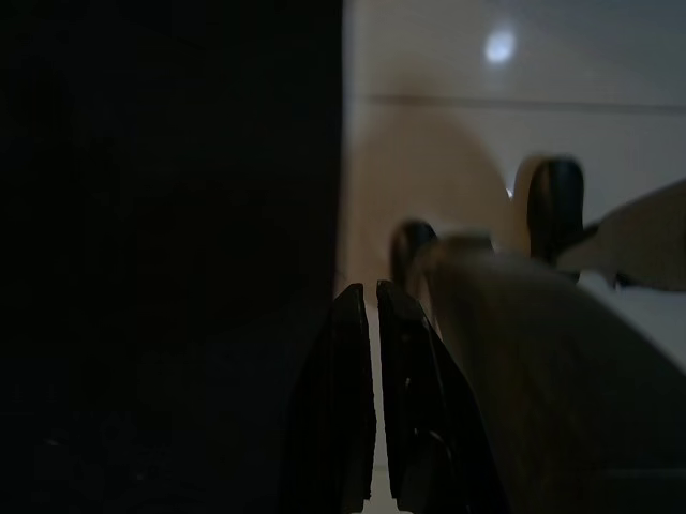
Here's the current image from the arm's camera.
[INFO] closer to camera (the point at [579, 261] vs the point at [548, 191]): point at [579, 261]
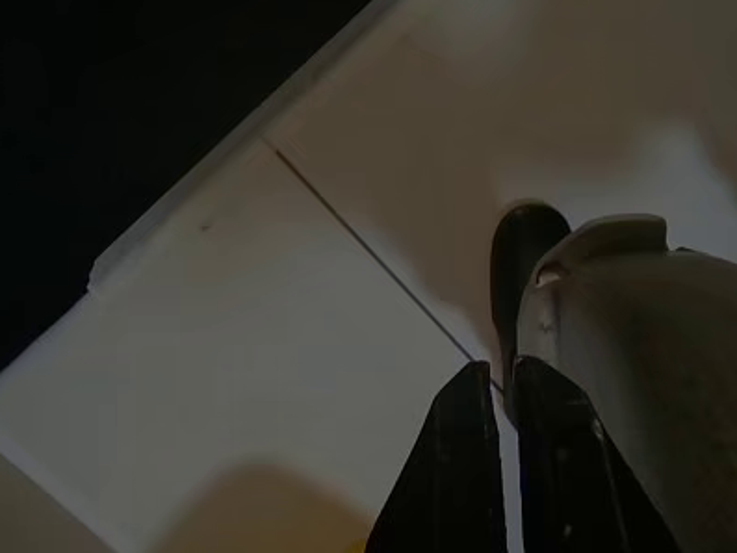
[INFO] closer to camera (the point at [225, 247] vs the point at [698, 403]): point at [698, 403]
